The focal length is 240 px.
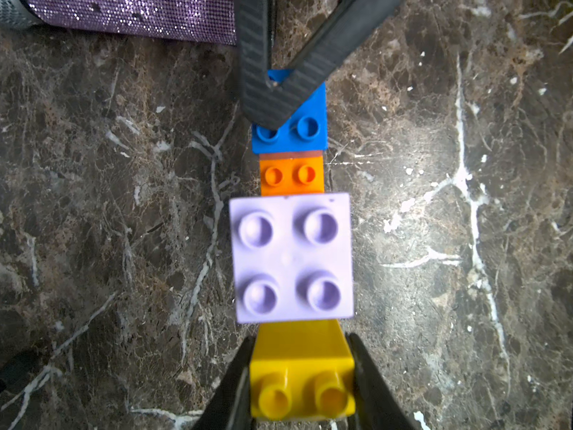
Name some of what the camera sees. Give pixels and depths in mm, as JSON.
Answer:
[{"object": "lilac prong", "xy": [292, 256], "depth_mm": 62}, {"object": "glittery microphone", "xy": [137, 18], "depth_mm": 183}, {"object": "yellow prong brick", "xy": [301, 357], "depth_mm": 72}]

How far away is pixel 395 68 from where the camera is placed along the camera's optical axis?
0.672 ft

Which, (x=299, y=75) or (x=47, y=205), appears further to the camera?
(x=47, y=205)

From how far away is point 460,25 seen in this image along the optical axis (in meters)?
0.20

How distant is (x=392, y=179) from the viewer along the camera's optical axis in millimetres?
211

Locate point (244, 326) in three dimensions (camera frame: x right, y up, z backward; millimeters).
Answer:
(-38, -96, -227)

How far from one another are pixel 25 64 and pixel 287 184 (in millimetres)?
285

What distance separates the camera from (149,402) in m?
0.24

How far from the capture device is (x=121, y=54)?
217 mm

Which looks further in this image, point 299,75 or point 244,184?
point 244,184

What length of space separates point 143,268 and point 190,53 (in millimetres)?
186

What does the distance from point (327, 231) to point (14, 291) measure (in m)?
0.32

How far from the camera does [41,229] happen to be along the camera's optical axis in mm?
232

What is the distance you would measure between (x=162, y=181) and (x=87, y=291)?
12.0 cm

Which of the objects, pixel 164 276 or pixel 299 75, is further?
pixel 164 276

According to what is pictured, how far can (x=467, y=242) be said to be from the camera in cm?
21.2

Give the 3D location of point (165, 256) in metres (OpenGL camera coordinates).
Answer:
(-0.111, -0.035, -0.227)

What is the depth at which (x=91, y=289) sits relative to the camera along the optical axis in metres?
0.23
